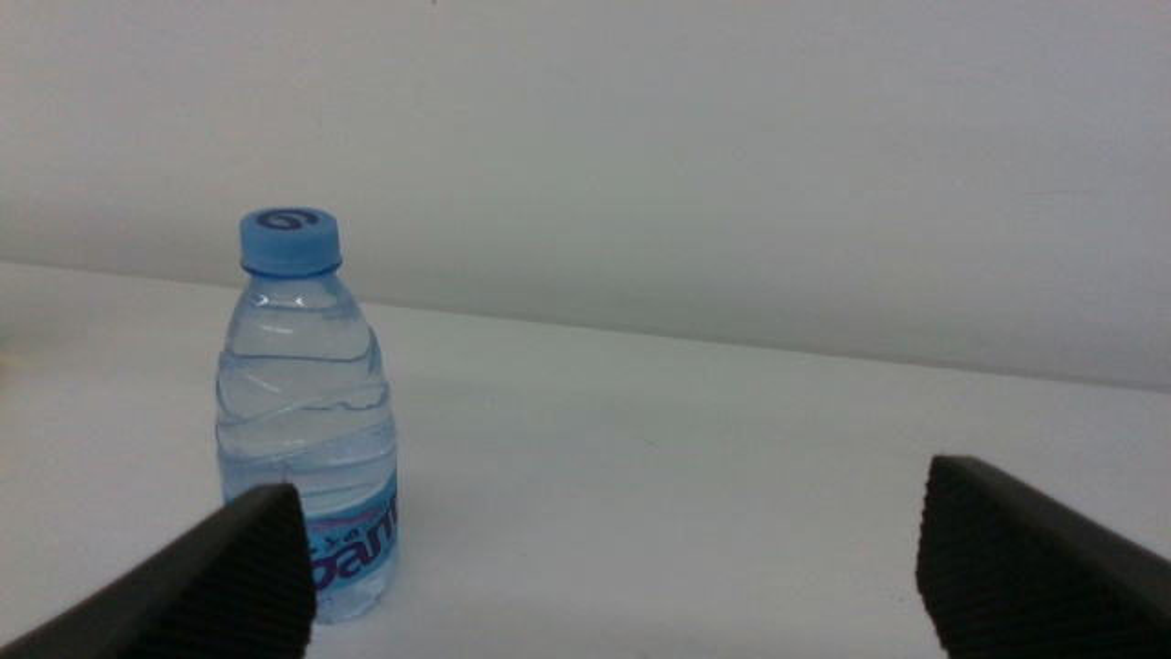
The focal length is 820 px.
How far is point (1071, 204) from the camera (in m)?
0.581
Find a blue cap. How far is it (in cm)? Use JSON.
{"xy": [290, 246], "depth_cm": 26.9}
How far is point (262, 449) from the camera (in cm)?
28.9
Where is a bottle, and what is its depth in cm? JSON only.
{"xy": [302, 387], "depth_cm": 28.8}
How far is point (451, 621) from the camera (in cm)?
34.0
